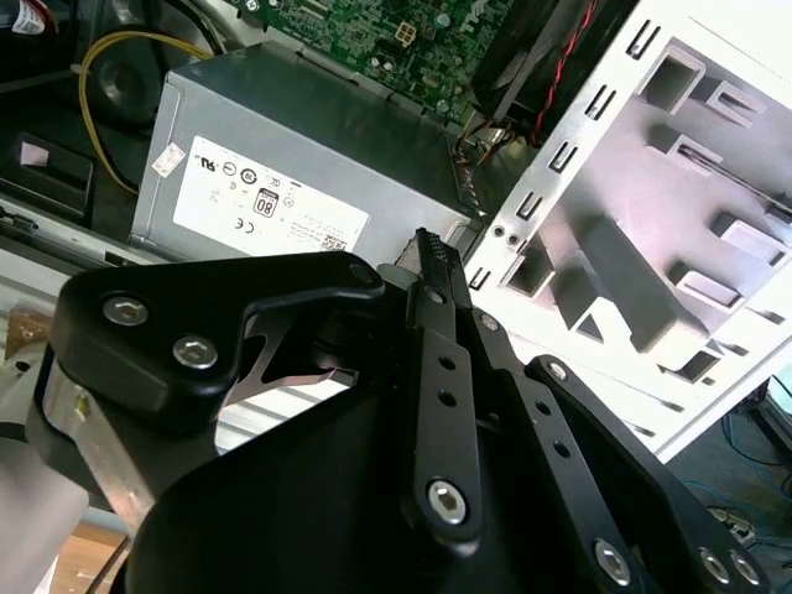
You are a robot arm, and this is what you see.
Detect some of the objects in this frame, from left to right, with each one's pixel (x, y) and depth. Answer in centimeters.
1. yellow cable: [109, 40]; 27.3 cm
2. silver power supply unit: [258, 150]; 19.8 cm
3. green circuit board: [428, 52]; 30.3 cm
4. red and black cable: [572, 43]; 16.6 cm

